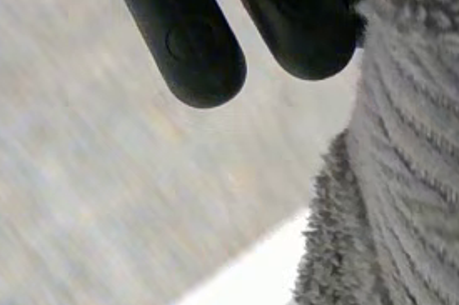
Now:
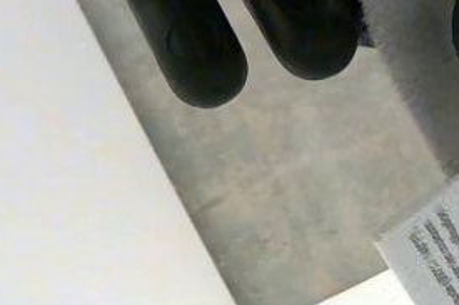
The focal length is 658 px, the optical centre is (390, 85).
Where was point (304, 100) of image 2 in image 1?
[44, 155]
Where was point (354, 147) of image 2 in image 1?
[109, 194]
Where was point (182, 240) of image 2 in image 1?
out of view
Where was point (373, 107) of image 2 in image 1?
[122, 150]
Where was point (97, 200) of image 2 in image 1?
out of view
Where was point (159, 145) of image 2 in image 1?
out of view
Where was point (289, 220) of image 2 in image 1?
[51, 283]
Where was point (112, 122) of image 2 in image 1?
out of view
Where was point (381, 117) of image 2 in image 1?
[132, 159]
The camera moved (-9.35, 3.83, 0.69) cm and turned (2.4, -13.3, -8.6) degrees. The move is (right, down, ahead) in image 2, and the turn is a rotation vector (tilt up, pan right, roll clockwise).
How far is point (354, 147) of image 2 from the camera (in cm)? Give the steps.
In image 1: (109, 194)
Lens distortion: small
Without the rotation = (109, 194) rotated by (-2.4, 13.3, 8.6) degrees = (260, 184)
Shift in x = 260 - 354 = -94 px
Pixels from centre = 260 - 390 = -130 px
Depth = (focal length * move right - pixels from centre * move ahead) / shift = (658 * (-9.35) - (-130) * 0.69) / (-94) = (-6152.3 - (-89.7)) / (-94) = -6062.6 / (-94) = 64.5 cm
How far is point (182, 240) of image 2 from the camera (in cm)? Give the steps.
In image 1: out of view, so can't triangulate
Estimated depth: about 60.7 cm
